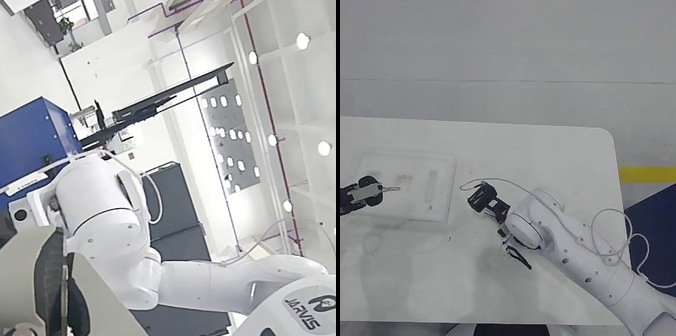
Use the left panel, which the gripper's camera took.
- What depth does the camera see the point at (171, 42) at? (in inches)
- 297.6 in
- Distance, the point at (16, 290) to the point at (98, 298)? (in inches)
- 1.0 in
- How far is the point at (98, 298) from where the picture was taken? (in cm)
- 10.4 cm
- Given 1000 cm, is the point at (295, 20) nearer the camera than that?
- yes
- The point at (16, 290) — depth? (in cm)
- 9.6 cm
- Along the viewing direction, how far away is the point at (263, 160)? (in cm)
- 730.4 cm
